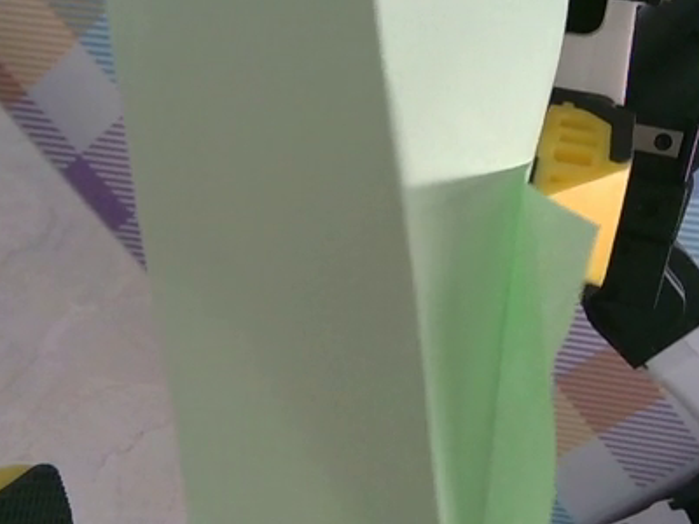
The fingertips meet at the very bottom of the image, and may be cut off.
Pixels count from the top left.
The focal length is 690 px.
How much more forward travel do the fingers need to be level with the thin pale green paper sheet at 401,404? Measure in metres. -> Estimated 0.028 m.
